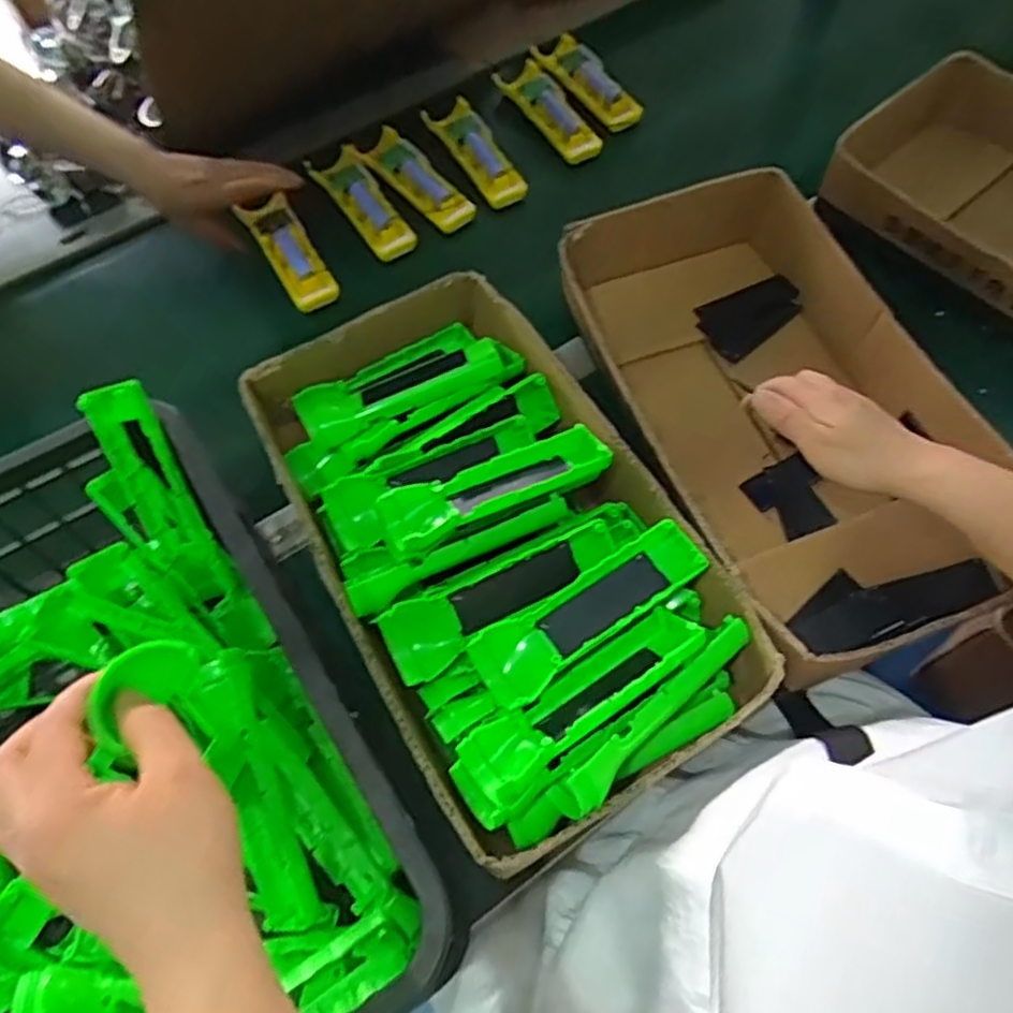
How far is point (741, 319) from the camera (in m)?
0.681
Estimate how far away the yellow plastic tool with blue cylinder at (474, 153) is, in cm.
81.1
